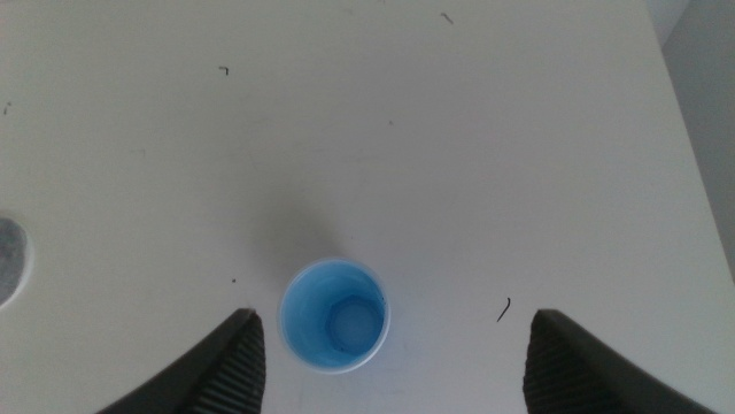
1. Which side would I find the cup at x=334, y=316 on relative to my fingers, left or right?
My answer: left.
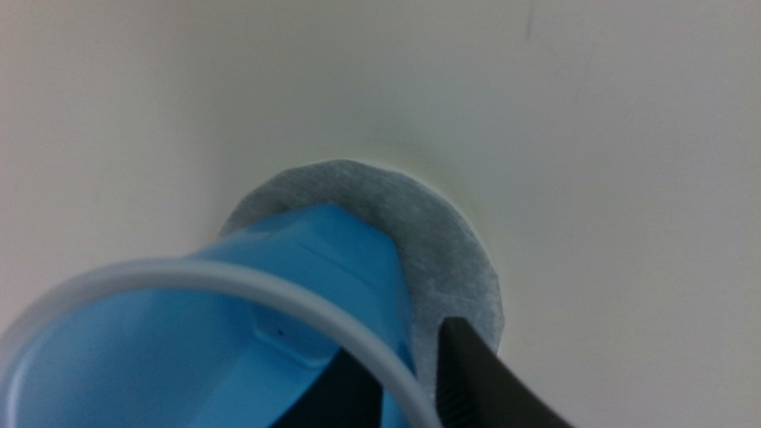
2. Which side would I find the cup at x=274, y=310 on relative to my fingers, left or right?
My answer: left.
